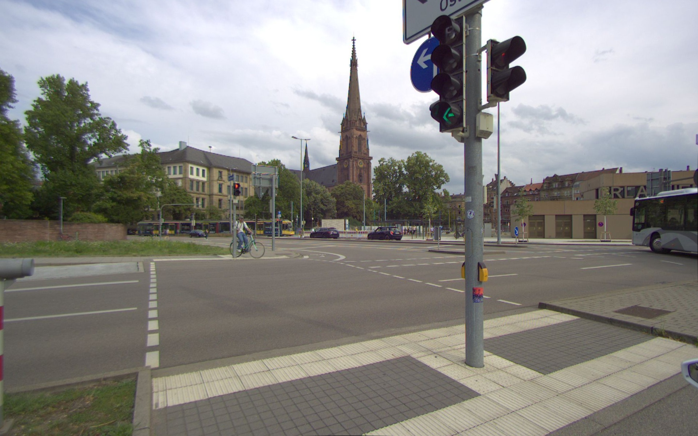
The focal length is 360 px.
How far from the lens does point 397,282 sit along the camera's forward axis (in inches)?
331

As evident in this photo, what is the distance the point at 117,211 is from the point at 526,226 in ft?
182

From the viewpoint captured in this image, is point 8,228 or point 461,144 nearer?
point 461,144

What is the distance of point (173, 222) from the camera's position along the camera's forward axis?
253ft

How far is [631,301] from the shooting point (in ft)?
20.1

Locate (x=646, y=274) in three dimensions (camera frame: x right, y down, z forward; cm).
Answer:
(816, 144, 991)

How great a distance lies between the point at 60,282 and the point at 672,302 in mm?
11849

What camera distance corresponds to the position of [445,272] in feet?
32.8

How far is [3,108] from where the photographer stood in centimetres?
3033

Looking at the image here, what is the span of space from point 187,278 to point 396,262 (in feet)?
21.4

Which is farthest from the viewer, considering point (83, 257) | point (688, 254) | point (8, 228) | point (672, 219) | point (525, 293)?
point (8, 228)

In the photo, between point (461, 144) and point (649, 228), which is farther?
point (649, 228)

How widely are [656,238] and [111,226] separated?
55.2 meters

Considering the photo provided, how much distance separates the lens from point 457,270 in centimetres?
386

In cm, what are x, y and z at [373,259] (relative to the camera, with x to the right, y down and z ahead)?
(81, 136, 1317)

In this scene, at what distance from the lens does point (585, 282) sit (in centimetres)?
879

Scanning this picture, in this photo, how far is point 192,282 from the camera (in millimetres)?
7997

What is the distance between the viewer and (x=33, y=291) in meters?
6.74

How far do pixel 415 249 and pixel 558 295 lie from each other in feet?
43.0

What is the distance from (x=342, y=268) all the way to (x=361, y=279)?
79.1 inches

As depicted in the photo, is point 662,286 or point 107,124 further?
point 107,124

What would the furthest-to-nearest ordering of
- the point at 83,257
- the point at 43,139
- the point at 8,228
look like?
the point at 43,139, the point at 8,228, the point at 83,257

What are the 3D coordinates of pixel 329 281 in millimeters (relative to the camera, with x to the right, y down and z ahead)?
(-511, 1369, 8458)
